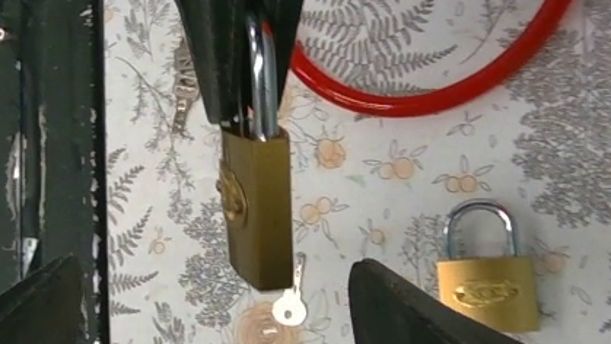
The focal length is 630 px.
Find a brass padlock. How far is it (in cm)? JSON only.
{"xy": [484, 283], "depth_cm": 32.9}
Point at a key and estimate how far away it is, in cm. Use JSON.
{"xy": [288, 306], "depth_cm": 38.1}
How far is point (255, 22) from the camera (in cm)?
12.6
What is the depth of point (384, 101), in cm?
36.9
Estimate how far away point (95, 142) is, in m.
0.44
